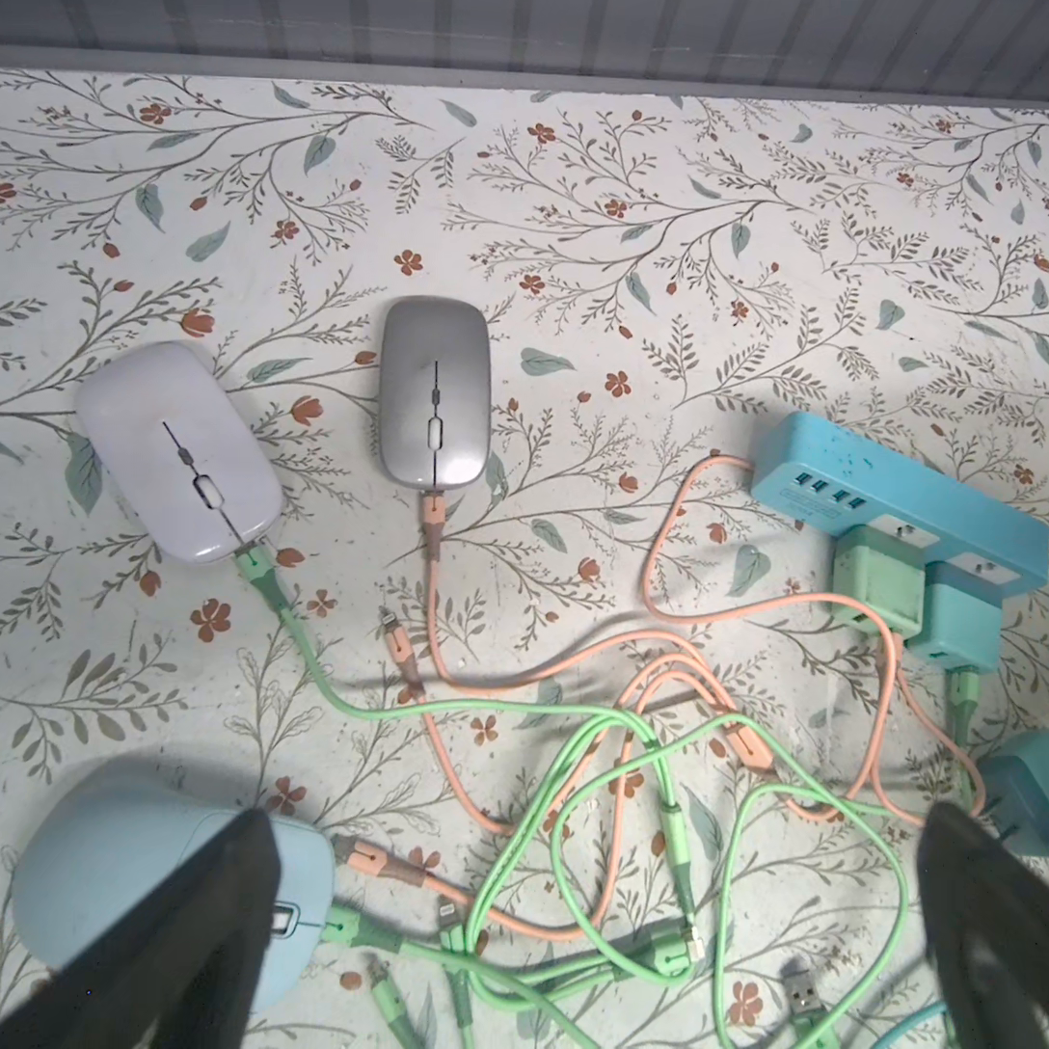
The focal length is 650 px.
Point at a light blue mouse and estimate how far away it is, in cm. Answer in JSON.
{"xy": [110, 853], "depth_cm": 21.9}
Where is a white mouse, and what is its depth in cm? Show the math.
Position in the image: (179, 469)
Edges: (122, 353), (237, 551)
Apparent span = √((237 - 122)² + (551 - 353)²) = 229 px
True span ≈ 10.8 cm
Depth = focal length · true span / apparent span = 650 · 10.8 / 229 = 30.7 cm
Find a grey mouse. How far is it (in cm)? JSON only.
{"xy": [436, 392], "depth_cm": 32.8}
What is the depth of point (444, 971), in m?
0.255
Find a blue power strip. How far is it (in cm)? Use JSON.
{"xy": [901, 503], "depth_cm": 33.2}
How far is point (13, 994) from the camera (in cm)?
22.4
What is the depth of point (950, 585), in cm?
34.7
